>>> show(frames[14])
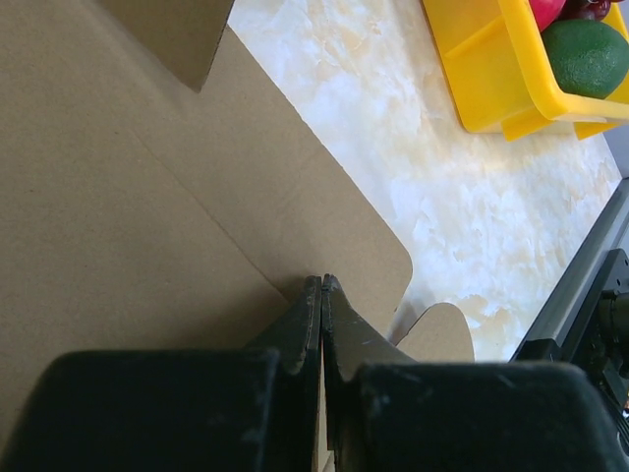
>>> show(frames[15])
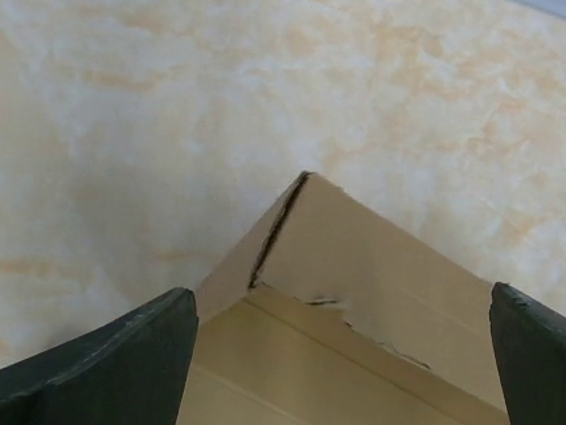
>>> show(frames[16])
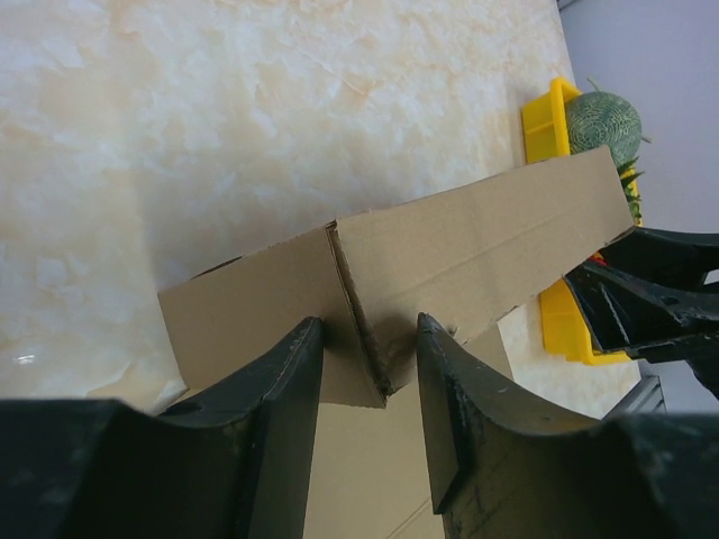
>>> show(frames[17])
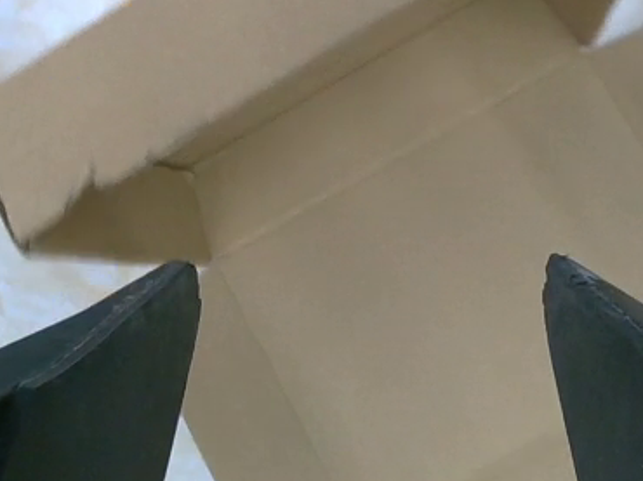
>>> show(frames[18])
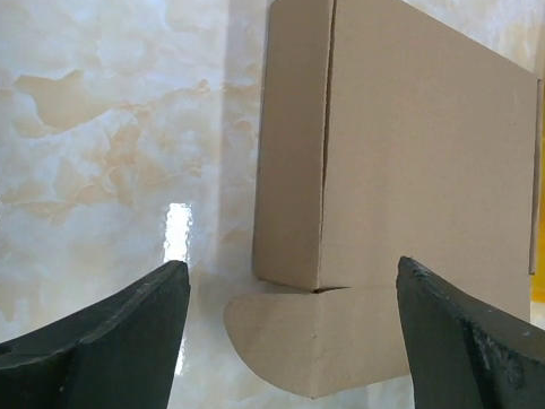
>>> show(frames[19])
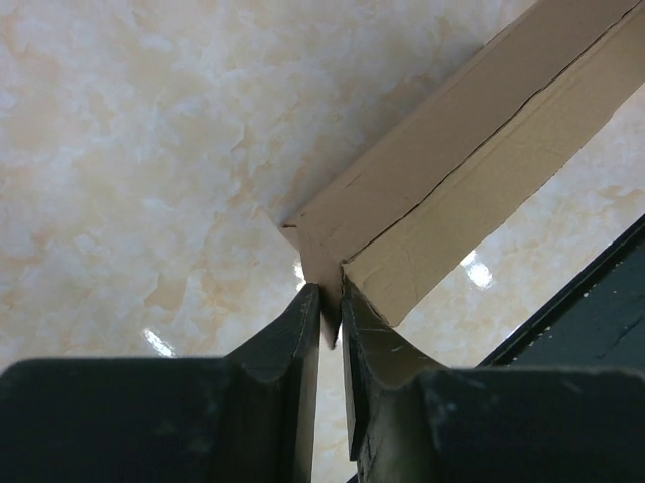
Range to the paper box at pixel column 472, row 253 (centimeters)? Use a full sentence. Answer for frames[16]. Seen from the camera, the paper box at pixel column 472, row 253 lies at a depth of 17.7 cm.
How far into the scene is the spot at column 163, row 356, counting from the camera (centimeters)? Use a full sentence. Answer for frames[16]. The spot at column 163, row 356 sits 26.6 cm from the camera.
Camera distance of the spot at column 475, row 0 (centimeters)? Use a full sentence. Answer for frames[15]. The depth of the spot at column 475, row 0 is 52.1 cm.
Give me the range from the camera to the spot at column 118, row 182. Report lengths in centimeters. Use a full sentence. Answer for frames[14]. The image puts the spot at column 118, row 182 at a depth of 12.1 cm.
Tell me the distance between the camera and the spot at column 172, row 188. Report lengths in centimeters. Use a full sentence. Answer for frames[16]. The distance between the lens and the spot at column 172, row 188 is 28.4 cm.
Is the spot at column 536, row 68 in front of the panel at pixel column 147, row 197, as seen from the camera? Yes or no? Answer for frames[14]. no
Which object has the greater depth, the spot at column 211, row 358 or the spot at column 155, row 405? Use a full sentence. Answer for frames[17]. Between the spot at column 211, row 358 and the spot at column 155, row 405, the one lying at greater depth is the spot at column 211, row 358.
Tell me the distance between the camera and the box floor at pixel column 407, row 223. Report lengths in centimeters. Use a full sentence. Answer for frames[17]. From the lens, the box floor at pixel column 407, row 223 is about 40.0 cm away.
